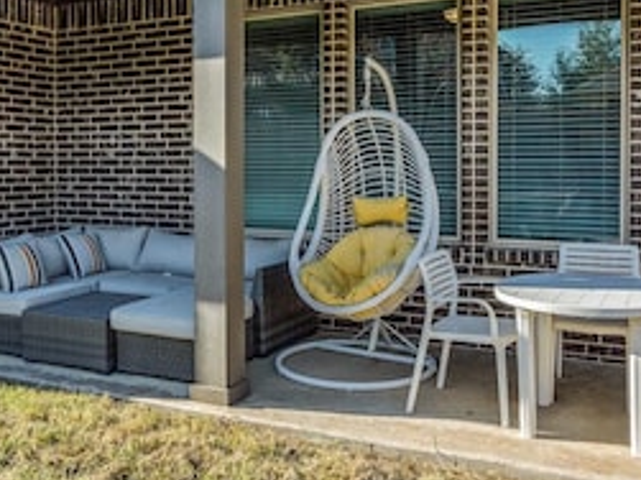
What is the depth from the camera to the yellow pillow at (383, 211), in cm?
524.4
